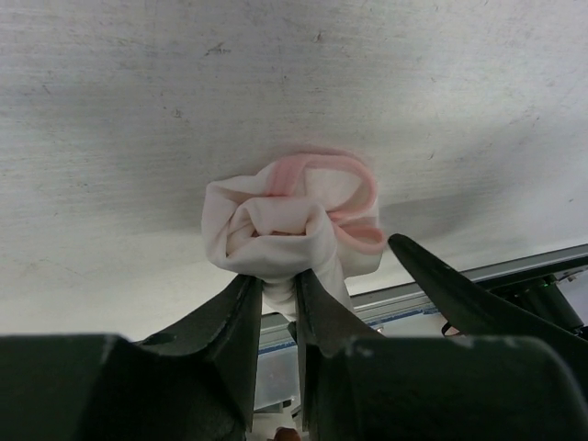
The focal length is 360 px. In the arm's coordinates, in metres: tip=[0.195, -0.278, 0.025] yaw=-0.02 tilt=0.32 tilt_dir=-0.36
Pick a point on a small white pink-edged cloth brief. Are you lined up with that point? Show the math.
Small white pink-edged cloth brief: pixel (288, 220)
Where the gripper would land: (279, 266)
Error right in the image ≈ 0.004 m
Error up in the image ≈ 0.029 m
Image right, in the arm's axes = (cos(yaw), sin(yaw)) = (cos(-0.02), sin(-0.02)) = (1.000, -0.020)
Image up, in the arm's axes = (-sin(yaw), cos(yaw)) = (0.020, 1.000)
Move = error right × image right + error up × image up = 0.004 × (1.000, -0.020) + 0.029 × (0.020, 1.000) = (0.005, 0.029) m
Goal = tip + move = (0.195, -0.278) + (0.005, 0.029) = (0.200, -0.249) m
Distance to move = √(0.005² + 0.029²) = 0.029 m
Lined up (within 0.02 m)? 0.029 ≥ 0.02, so no
